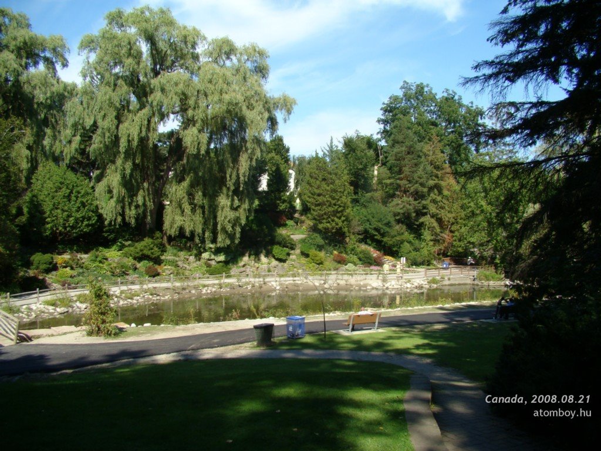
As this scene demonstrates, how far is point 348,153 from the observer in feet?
197

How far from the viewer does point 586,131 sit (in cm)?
905

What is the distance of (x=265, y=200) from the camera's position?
5141 cm

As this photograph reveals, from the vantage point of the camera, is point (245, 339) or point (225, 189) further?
point (225, 189)

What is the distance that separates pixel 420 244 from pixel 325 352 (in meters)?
39.0

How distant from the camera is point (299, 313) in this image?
23.5 meters

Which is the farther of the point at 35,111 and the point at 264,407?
the point at 35,111

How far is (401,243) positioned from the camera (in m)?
48.1

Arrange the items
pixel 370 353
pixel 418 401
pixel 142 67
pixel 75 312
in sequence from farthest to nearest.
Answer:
pixel 142 67
pixel 75 312
pixel 370 353
pixel 418 401

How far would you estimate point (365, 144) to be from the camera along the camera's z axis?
6356 cm

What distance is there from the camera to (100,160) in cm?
3516

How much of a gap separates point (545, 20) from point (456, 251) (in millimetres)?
42754

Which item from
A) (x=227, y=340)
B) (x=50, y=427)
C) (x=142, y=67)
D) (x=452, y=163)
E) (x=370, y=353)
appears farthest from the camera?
(x=452, y=163)

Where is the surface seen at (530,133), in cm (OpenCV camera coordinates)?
(468, -188, 912)

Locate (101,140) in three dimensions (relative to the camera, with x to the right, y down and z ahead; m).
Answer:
(-14.92, -6.37, 33.62)

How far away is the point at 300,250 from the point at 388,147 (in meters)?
21.7

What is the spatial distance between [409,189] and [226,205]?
2441 centimetres

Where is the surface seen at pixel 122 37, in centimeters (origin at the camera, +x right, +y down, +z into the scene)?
(-1305, -1374, 3281)

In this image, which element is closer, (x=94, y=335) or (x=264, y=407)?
(x=264, y=407)

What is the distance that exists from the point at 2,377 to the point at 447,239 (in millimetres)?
45133

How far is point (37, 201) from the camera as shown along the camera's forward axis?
33.3m

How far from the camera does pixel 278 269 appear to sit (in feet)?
129

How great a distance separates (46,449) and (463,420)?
17.2 feet
